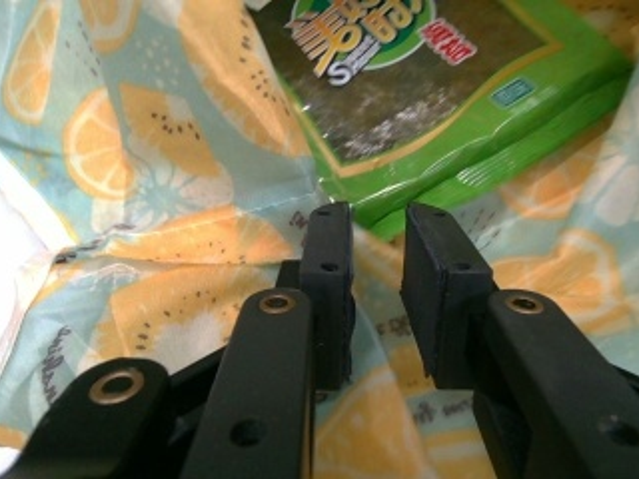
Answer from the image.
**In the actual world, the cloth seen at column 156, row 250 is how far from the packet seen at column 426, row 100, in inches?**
3.8in.

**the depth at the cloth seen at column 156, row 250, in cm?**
13.9cm.

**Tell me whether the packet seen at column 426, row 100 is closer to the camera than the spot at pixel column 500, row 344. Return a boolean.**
False

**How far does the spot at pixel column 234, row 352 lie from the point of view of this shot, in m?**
0.064m.

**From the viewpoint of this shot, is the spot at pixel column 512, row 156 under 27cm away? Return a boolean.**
True

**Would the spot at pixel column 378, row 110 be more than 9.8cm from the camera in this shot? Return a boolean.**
True

